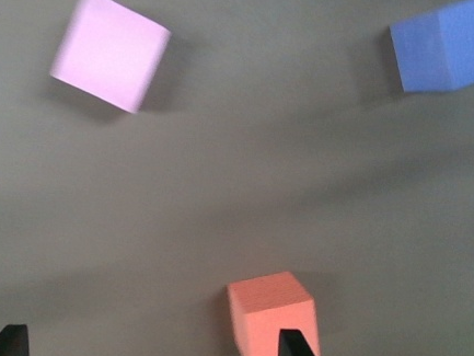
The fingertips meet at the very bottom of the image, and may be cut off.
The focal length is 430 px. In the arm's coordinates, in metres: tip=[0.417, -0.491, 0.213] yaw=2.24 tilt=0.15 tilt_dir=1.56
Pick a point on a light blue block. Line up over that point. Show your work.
Light blue block: at (460, 44)
Where the gripper would land: (140, 215)
Gap right in the image ≈ 0.240 m
Gap up in the image ≈ 0.135 m
Image right, in the arm's axes = (cos(yaw), sin(yaw)) = (cos(2.24), sin(2.24)) = (-0.620, 0.784)
Image up, in the arm's axes = (-sin(yaw), cos(yaw)) = (-0.784, -0.620)
Move = gap right * image right + gap up * image up = 0.240 * (-0.620, 0.784) + 0.135 * (-0.784, -0.620) = (-0.255, 0.104) m
Goal = tip + move = (0.417, -0.491) + (-0.255, 0.104) = (0.162, -0.387) m
Distance to move = sqrt((-0.255)^2 + 0.104^2) = 0.275 m
Lined up already (within 0.02 m)? 0.275 >= 0.02, so no
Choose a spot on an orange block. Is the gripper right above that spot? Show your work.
Orange block: at (270, 303)
Where the gripper would land: (140, 215)
Gap right in the image ≈ 0.104 m
Gap up in the image ≈ -0.067 m
Image right, in the arm's axes = (cos(yaw), sin(yaw)) = (cos(2.24), sin(2.24)) = (-0.620, 0.784)
Image up, in the arm's axes = (-sin(yaw), cos(yaw)) = (-0.784, -0.620)
Move = gap right * image right + gap up * image up = 0.104 * (-0.620, 0.784) + (-0.067) * (-0.784, -0.620) = (-0.012, 0.123) m
Goal = tip + move = (0.417, -0.491) + (-0.012, 0.123) = (0.405, -0.368) m
Distance to move = sqrt((-0.012)^2 + 0.123^2) = 0.124 m
Lined up (within 0.02 m)? 0.124 >= 0.02, so no
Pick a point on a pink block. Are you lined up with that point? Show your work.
Pink block: at (110, 52)
Where the gripper would land: (140, 215)
Gap right in the image ≈ -0.017 m
Gap up in the image ≈ 0.130 m
Image right, in the arm's axes = (cos(yaw), sin(yaw)) = (cos(2.24), sin(2.24)) = (-0.620, 0.784)
Image up, in the arm's axes = (-sin(yaw), cos(yaw)) = (-0.784, -0.620)
Move = gap right * image right + gap up * image up = -0.017 * (-0.620, 0.784) + 0.130 * (-0.784, -0.620) = (-0.091, -0.094) m
Goal = tip + move = (0.417, -0.491) + (-0.091, -0.094) = (0.326, -0.585) m
Distance to move = sqrt((-0.091)^2 + (-0.094)^2) = 0.131 m
Lined up (within 0.02 m)? 0.131 >= 0.02, so no
